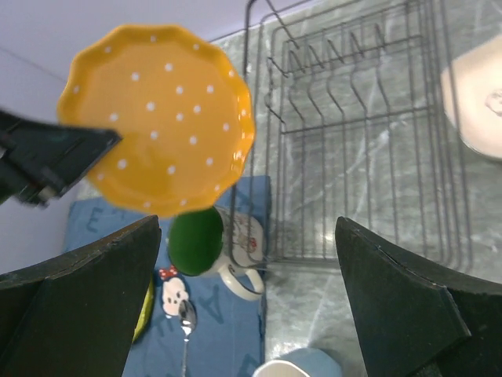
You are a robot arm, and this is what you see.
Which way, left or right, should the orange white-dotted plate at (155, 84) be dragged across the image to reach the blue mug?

Right

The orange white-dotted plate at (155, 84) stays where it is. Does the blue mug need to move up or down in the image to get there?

Up

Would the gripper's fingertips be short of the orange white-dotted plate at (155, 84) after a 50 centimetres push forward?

No

